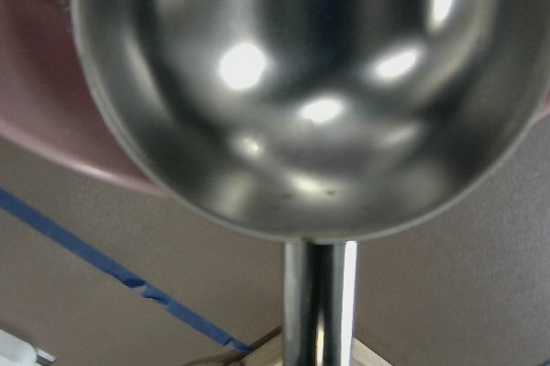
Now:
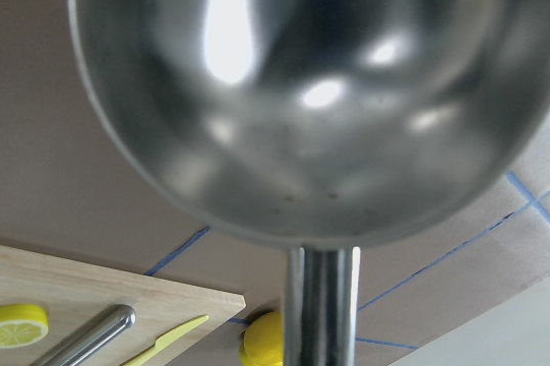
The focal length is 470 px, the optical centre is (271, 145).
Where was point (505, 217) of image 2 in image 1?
out of view
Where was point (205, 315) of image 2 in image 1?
out of view
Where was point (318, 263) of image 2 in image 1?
moved
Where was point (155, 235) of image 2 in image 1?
[506, 353]
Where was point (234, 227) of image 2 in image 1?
moved
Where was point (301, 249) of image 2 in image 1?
moved
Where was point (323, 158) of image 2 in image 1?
moved
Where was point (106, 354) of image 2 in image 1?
out of view
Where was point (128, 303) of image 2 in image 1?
out of view
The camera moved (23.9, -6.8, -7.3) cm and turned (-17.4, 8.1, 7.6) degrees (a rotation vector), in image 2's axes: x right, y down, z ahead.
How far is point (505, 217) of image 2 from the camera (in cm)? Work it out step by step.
In image 1: out of view, so can't triangulate
Depth: about 67.3 cm
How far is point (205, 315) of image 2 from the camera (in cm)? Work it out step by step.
In image 1: out of view, so can't triangulate
Depth: about 57.1 cm
